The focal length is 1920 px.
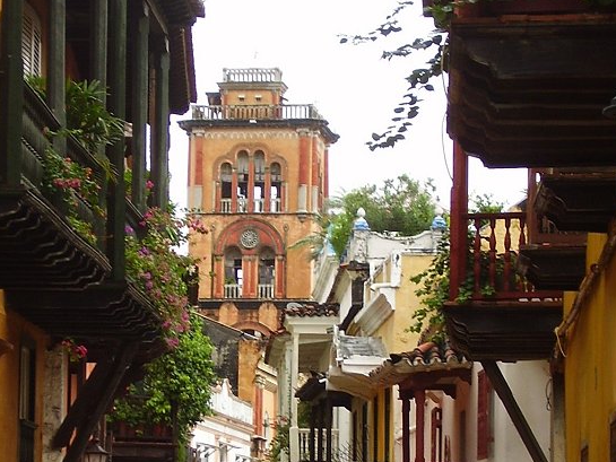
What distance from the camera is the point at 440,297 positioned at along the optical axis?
2018cm

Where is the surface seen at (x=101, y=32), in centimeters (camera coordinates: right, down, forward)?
(-171, -165, 1591)

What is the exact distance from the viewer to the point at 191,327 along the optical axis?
22.2 m

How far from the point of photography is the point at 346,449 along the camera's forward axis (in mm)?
41578

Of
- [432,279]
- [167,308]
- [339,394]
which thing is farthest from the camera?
[339,394]

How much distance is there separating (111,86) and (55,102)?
354 centimetres

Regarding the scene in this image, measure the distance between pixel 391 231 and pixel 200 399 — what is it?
64.3 ft

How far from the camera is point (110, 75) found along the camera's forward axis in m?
18.2

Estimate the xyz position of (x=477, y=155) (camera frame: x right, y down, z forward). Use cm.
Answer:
(91, -40, 1026)

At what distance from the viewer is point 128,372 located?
19392mm

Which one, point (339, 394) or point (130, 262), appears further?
point (339, 394)

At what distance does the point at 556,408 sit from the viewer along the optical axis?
1684cm

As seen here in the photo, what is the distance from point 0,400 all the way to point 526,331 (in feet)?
14.5

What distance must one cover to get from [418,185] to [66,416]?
29532 millimetres

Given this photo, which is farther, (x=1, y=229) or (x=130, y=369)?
(x=130, y=369)

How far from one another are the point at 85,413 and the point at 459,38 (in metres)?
9.83

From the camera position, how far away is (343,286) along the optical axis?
148 ft

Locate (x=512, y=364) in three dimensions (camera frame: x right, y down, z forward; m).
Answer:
(2.44, 1.59, 22.93)

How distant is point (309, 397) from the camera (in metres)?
40.4

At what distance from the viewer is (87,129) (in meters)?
15.0

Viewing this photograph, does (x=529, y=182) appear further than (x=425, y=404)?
No

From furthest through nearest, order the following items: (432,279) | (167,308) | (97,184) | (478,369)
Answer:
(478,369) > (432,279) > (167,308) > (97,184)

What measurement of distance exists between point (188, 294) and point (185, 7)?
11.4ft
